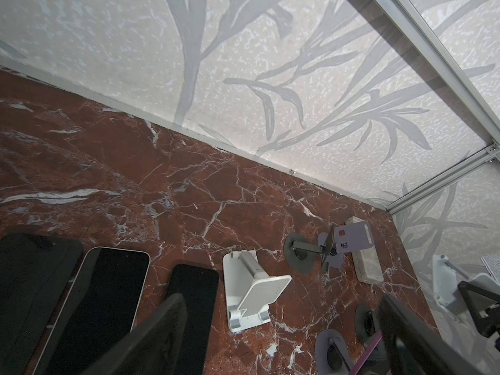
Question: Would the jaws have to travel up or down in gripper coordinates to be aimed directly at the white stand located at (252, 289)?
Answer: Down

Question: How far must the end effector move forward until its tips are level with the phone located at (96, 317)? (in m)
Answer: ~0.089 meters

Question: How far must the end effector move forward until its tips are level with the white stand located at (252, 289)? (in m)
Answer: ~0.126 meters

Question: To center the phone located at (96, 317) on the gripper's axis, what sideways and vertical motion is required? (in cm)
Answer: Left: 21.2 centimeters and down: 14.5 centimeters

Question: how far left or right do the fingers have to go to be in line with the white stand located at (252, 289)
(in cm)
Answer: Left: 3.7 centimeters

